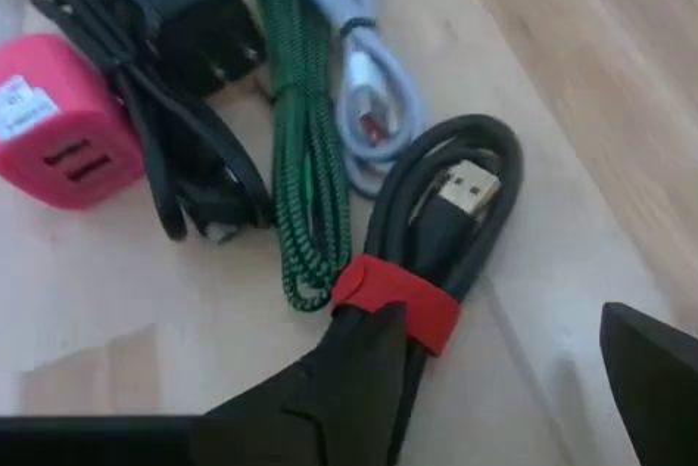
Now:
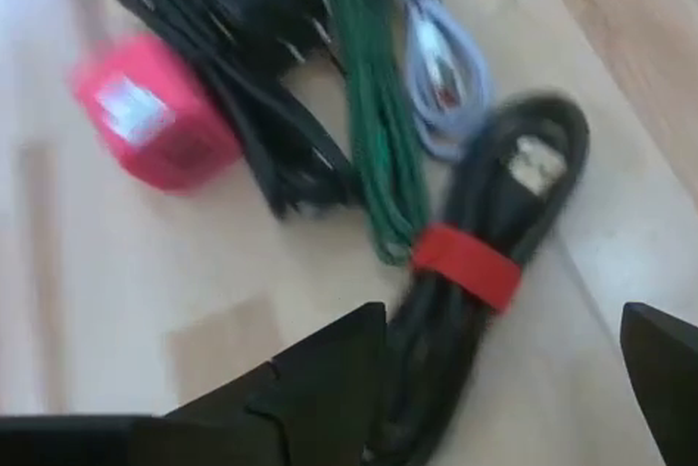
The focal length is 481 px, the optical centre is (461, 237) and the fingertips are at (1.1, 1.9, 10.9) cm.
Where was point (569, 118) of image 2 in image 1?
[503, 140]
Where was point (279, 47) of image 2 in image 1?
[200, 62]
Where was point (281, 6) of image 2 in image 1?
[207, 21]
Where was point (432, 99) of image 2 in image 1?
[363, 133]
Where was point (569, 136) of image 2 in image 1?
[503, 157]
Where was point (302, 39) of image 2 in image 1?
[229, 59]
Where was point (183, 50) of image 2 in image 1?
[94, 57]
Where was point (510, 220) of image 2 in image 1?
[438, 251]
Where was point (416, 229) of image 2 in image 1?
[335, 270]
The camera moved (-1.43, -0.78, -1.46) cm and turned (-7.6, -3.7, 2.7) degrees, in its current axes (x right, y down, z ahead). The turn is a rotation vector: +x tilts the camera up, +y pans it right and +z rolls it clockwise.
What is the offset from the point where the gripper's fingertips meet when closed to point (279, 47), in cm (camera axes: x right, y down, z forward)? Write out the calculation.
In image 1: (200, 62)
Lens distortion: small
Corrected for the turn = (200, 62) rotated by (7.6, 3.7, -2.7) degrees = (216, 6)
Parallax in x = 216 - 279 = -63 px
Pixels from centre = 216 - 461 = -245 px
Depth = (focal length · move right - pixels from centre · move ahead) / parallax = (481 · (-1.43) - (-245) · (-1.46)) / (-63) = (-687.83 - 357.7) / (-63) = -1045.53 / (-63) = 16.6 cm
Right of the camera = (x - centre x) · depth / focal length = (279 - 461) · 16.6 / 481 = -6.3 cm
Down from the camera = (y - centre y) · depth / focal length = (47 - 237) · 16.6 / 481 = -6.6 cm
From the fingertips = (right, down, depth) - fingertips = (-6.3, -6.6, 16.6) - (1.1, 1.9, 10.9) = (-7.4, -8.5, 5.7) cm
Between the fingers? no
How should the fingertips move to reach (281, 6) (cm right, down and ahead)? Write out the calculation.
In image 1: (207, 21)
Lens distortion: small
Corrected for the turn = (207, 21) rotated by (7.6, 3.7, -2.7) degrees = (218, -40)
Parallax in x = 218 - 281 = -63 px
Pixels from centre = 218 - 461 = -243 px
Depth = (focal length · move right - pixels from centre · move ahead) / parallax = (481 · (-1.43) - (-243) · (-1.46)) / (-63) = (-687.83 - 354.78) / (-63) = -1042.61 / (-63) = 16.5 cm
Right of the camera = (x - centre x) · depth / focal length = (281 - 461) · 16.5 / 481 = -6.2 cm
Down from the camera = (y - centre y) · depth / focal length = (6 - 237) · 16.5 / 481 = -7.9 cm
From the fingertips = (right, down, depth) - fingertips = (-6.2, -7.9, 16.5) - (1.1, 1.9, 10.9) = (-7.3, -9.8, 5.6) cm
Between the fingers? no
